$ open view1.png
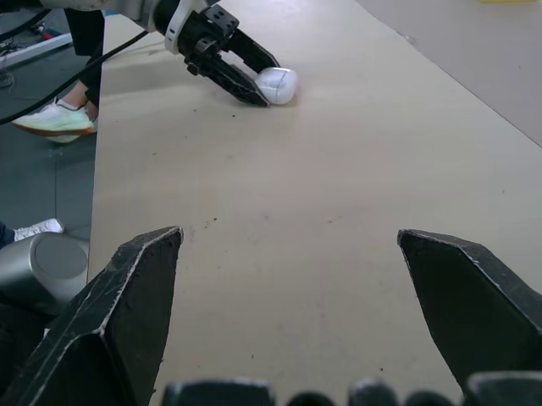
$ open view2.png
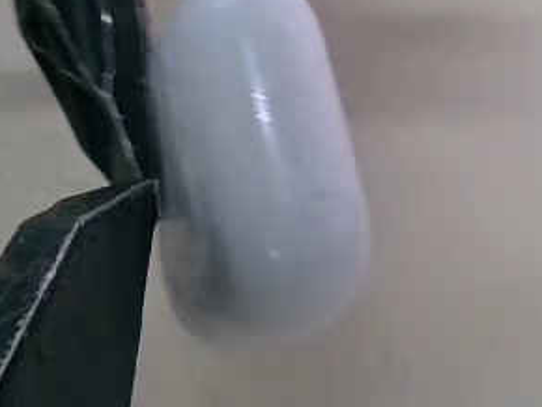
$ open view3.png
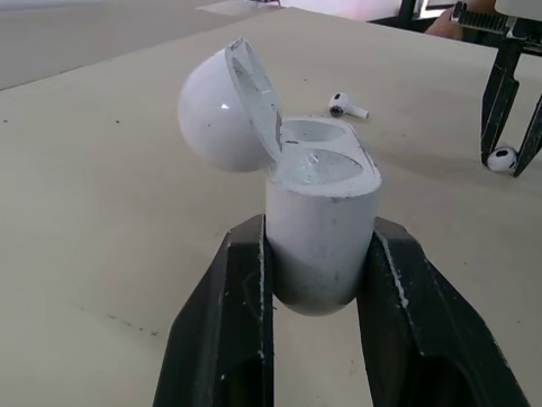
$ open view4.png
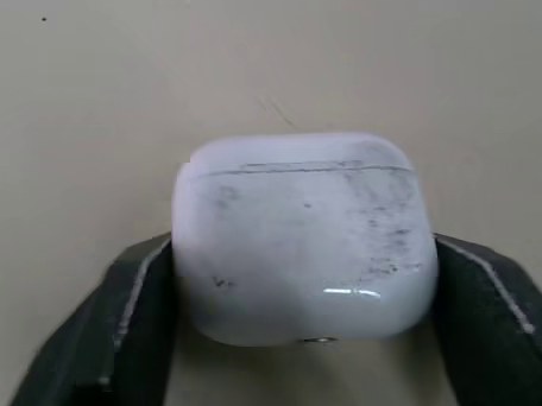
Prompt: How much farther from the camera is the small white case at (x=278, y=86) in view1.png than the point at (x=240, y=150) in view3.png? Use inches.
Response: 10.2 in

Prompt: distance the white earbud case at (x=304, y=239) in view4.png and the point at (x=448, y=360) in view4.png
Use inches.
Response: 1.3 in

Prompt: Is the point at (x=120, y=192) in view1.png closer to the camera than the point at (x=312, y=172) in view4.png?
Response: No

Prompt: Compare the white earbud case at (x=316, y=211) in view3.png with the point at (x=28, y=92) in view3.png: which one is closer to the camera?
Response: The white earbud case at (x=316, y=211) in view3.png

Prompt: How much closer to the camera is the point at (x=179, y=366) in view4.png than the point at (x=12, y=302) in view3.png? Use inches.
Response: 2.1 in

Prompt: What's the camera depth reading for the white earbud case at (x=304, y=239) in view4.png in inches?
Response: 3.2 in

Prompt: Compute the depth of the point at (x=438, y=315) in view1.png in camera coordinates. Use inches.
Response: 3.3 in

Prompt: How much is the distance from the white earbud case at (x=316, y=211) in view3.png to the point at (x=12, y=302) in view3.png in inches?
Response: 4.8 in

